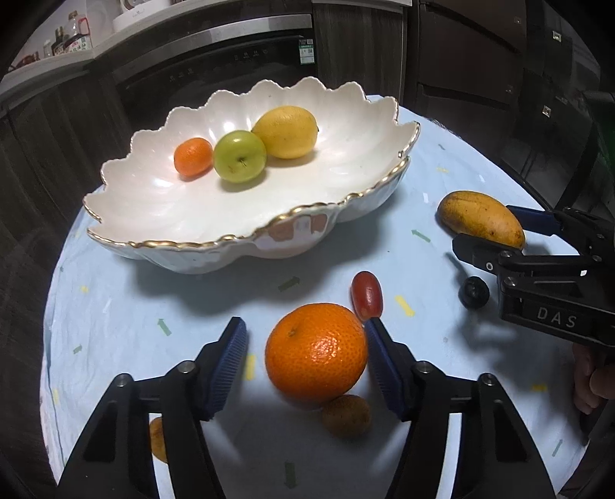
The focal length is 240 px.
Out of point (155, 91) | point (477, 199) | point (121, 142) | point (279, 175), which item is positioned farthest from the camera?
point (121, 142)

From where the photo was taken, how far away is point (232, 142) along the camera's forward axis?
6.76 inches

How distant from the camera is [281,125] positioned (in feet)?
0.603

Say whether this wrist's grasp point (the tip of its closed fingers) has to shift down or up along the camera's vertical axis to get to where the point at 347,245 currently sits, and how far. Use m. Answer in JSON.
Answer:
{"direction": "up", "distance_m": 0.045}

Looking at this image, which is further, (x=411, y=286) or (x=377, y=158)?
(x=377, y=158)

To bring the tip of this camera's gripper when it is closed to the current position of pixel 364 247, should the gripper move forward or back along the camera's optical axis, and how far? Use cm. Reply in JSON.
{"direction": "forward", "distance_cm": 2.8}

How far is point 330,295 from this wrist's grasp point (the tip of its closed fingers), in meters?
0.023

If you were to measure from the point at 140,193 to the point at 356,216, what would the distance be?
20.2cm

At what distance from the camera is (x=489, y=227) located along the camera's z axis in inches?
4.86

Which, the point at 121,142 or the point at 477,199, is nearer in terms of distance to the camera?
the point at 477,199

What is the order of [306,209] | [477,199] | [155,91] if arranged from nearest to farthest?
[306,209] → [477,199] → [155,91]

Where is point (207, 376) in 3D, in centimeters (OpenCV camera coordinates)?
(-3.4, 4.1, 7.1)

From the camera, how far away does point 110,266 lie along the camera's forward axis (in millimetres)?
165

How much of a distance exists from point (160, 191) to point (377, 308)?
22.6 centimetres

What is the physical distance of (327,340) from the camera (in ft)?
0.285

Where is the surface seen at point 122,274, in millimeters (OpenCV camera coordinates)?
(-157, 12, 159)

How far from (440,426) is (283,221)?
0.086 metres

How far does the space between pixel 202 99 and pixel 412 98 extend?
27.62 inches

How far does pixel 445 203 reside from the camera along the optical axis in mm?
155

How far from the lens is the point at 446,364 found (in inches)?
4.12

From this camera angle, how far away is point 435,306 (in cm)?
12.7

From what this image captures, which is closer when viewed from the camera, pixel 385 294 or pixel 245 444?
pixel 245 444

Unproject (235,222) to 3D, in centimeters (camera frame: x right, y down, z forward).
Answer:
(-5.3, -2.9, 17.4)

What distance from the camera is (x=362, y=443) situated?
8.7 centimetres

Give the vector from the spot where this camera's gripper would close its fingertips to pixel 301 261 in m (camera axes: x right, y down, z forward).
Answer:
(-0.002, -0.034, 0.025)

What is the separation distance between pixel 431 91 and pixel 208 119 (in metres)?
0.751

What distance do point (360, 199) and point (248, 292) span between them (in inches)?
3.45
